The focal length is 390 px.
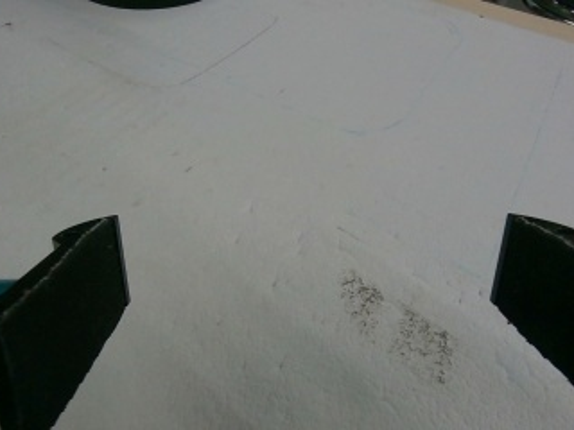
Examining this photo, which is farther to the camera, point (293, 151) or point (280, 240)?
point (293, 151)

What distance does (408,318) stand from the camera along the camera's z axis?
15.9cm

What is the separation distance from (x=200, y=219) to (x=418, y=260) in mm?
102

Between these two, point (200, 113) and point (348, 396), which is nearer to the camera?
point (348, 396)

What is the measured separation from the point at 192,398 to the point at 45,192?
12.8 cm

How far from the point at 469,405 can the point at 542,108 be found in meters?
0.20

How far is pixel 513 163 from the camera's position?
221 mm

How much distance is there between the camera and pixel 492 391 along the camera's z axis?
0.14m

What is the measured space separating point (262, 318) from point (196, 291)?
3.0 centimetres

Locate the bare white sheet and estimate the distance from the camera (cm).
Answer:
(291, 135), 22.6 cm

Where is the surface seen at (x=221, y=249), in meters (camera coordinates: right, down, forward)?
(-0.030, 0.016, 0.174)

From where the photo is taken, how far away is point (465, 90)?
263 mm

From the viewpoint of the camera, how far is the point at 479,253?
0.595 ft

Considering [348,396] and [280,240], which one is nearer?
[348,396]

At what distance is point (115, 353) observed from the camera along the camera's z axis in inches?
5.59

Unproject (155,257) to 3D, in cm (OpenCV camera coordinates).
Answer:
(-5.8, 1.9, 16.9)

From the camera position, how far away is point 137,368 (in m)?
0.14

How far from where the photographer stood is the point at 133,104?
0.771ft
